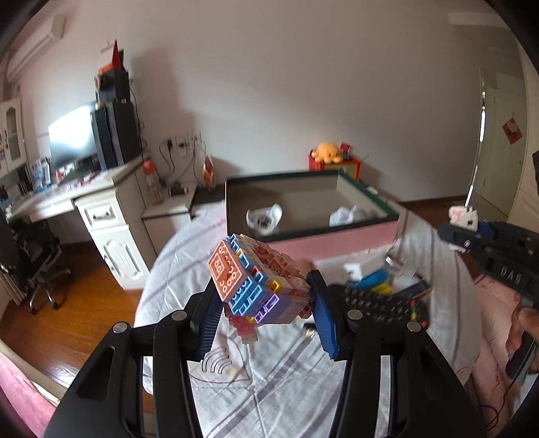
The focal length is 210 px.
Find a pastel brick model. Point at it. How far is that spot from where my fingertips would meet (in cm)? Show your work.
Where the fingertips would meet: at (264, 276), depth: about 13.1 cm
Pastel brick model: at (262, 286), depth: about 7.4 cm
Forward = object depth - fingertip depth = 7.4 - 13.1 = -5.7 cm
Right of the fingertips: about 0.0 cm
Down from the fingertips: about -1.1 cm
Total distance = sqrt(forward^2 + right^2 + down^2) = sqrt((-5.7)^2 + 0.0^2 + (-1.1)^2) = 5.8 cm
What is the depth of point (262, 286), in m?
0.074
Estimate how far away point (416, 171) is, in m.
1.621
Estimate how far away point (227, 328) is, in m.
0.207
